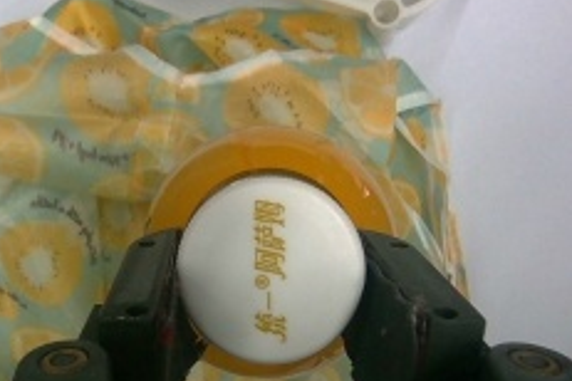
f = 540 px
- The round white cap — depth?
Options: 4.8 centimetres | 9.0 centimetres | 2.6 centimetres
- 9.0 centimetres
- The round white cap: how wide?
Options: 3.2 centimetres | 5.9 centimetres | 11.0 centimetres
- 3.2 centimetres
